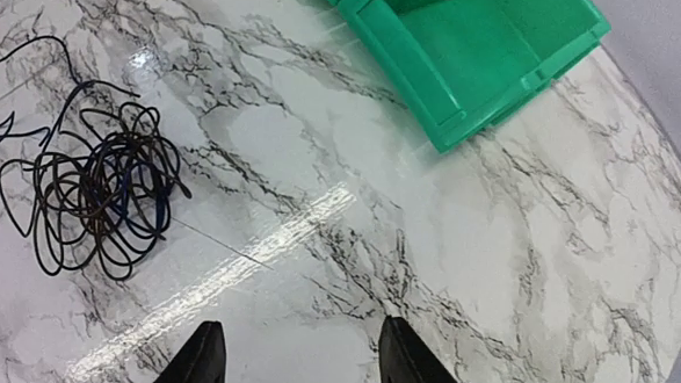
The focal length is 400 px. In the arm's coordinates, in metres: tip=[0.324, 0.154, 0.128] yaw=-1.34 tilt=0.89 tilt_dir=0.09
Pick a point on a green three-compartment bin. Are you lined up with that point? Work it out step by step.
Green three-compartment bin: at (473, 19)
Where the gripper would land if lowered vertically: (265, 322)
Error right in the image ≈ 0.174 m
Error up in the image ≈ 0.229 m
Image right, in the arm's axes = (cos(yaw), sin(yaw)) = (cos(-1.34), sin(-1.34)) = (0.229, -0.973)
Image up, in the arm's axes = (-sin(yaw), cos(yaw)) = (0.973, 0.229)
Move = error right × image right + error up × image up = 0.174 × (0.229, -0.973) + 0.229 × (0.973, 0.229) = (0.263, -0.117) m
Goal = tip + move = (0.324, 0.154) + (0.263, -0.117) = (0.587, 0.037) m
Length of the move = √(0.263² + (-0.117)²) = 0.288 m
Lined up (within 0.02 m)? 0.288 ≥ 0.02, so no
